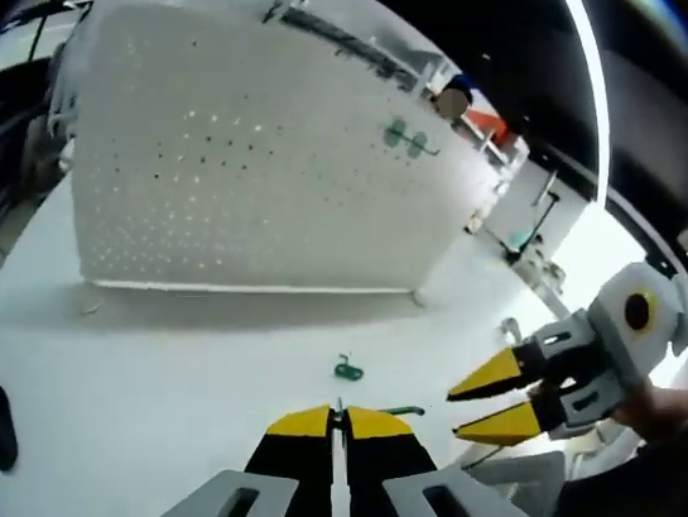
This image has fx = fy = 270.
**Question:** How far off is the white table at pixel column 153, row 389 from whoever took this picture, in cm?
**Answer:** 22 cm

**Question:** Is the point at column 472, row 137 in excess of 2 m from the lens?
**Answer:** yes

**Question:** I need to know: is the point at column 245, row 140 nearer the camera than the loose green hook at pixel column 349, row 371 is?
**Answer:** yes

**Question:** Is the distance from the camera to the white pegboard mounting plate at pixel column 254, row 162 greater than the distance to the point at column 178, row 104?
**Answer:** yes

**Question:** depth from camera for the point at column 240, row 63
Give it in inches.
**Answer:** 8 in

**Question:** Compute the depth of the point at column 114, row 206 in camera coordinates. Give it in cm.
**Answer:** 23 cm

